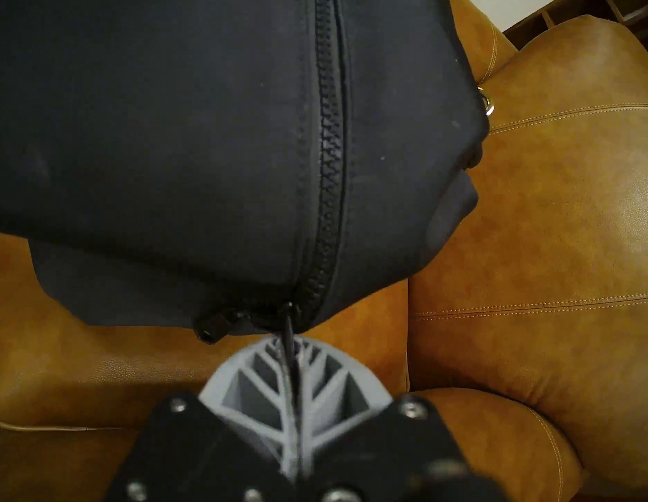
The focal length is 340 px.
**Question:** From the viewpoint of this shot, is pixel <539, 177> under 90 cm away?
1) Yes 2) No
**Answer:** 1

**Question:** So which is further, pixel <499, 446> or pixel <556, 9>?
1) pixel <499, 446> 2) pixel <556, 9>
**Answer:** 2

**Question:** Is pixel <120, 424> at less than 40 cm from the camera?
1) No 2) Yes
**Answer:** 2

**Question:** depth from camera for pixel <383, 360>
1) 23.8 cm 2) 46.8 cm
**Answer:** 2

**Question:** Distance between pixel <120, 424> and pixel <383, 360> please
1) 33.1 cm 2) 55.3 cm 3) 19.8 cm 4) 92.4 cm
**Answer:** 1

